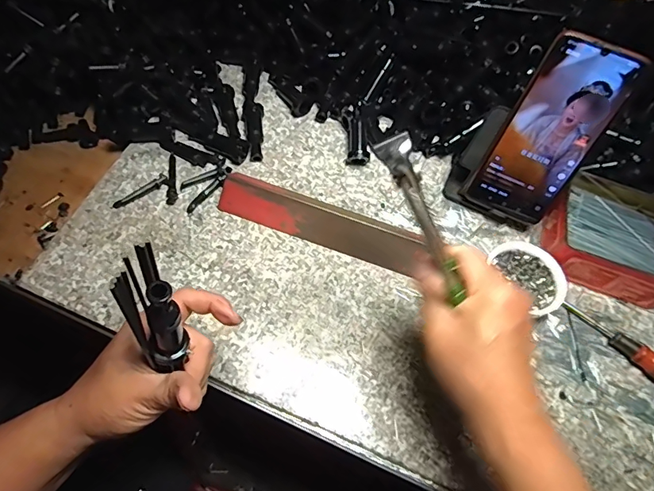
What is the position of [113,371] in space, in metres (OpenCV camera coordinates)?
(-0.134, 0.078, 0.277)

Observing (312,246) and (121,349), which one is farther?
(312,246)

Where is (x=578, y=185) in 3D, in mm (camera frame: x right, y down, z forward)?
(260, -62, 503)

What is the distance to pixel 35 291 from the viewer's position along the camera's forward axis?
39.3 centimetres

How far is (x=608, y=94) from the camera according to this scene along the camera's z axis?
1.337 ft

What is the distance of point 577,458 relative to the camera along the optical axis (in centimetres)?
39.8

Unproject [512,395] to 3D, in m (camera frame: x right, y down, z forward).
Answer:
(0.110, 0.090, 0.287)

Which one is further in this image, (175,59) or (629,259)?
(175,59)

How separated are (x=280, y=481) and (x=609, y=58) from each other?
0.87 m

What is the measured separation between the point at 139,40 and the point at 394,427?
19.07 inches

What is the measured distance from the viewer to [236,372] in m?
0.38

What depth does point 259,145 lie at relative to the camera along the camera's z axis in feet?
1.63

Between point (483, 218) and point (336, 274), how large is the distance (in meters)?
0.18

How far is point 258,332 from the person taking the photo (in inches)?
15.98

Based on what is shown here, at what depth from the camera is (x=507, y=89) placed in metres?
0.52

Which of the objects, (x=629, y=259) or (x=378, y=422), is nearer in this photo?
(x=378, y=422)

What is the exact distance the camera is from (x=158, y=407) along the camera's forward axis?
273mm

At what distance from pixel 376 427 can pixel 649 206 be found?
0.36m

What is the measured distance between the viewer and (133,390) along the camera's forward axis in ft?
0.91

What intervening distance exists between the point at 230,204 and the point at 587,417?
0.37 metres

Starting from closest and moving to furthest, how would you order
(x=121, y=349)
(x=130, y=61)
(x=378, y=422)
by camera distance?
(x=121, y=349)
(x=378, y=422)
(x=130, y=61)

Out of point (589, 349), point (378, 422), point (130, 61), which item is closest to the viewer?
point (378, 422)

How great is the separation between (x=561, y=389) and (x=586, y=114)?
242 millimetres
